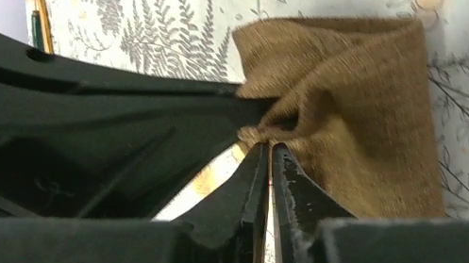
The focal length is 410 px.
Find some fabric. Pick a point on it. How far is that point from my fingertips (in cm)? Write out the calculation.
Where the fingertips would meet: pixel (269, 151), depth ≈ 14.9 cm
Fabric: pixel (342, 67), depth ≈ 13.4 cm
Ahead = object depth − fingertip depth = 13.4 − 14.9 = -1.5 cm
Right of the fingertips ≈ 2.4 cm
Down from the fingertips ≈ -2.9 cm
Distance = √(ahead² + right² + down²) = √((-1.5)² + 2.4² + (-2.9)²) = 4.1 cm
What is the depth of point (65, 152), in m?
0.134
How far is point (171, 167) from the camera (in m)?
0.156
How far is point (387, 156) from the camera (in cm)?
14.1
